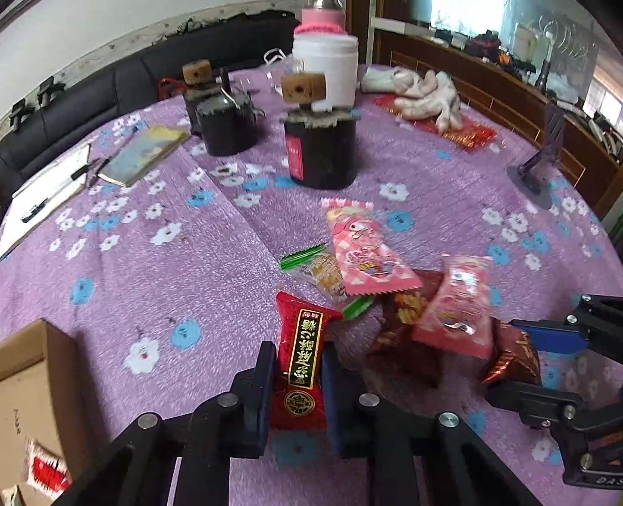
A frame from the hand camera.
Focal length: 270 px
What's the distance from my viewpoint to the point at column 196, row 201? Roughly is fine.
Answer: Estimated at 208 millimetres.
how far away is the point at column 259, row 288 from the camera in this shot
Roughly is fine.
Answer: 160 millimetres from the camera.
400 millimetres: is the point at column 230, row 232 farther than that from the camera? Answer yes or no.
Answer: No.
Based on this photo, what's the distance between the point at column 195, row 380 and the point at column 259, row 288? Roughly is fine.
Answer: It comes to 68 millimetres.
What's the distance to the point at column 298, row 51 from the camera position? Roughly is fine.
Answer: 260 millimetres.
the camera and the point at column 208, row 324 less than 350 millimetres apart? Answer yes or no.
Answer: Yes.
